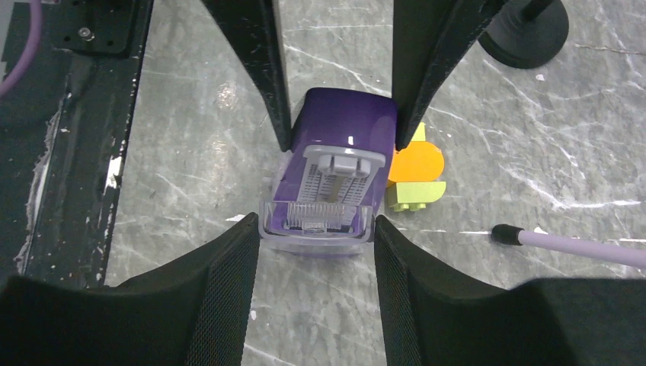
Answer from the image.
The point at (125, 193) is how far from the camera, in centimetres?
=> ~30.8 centimetres
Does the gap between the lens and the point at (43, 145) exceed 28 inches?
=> no
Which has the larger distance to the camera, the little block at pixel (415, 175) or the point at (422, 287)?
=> the little block at pixel (415, 175)
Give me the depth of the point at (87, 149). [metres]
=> ~0.311 metres
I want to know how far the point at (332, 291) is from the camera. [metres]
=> ~0.309 metres
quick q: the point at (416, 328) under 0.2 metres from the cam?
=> yes
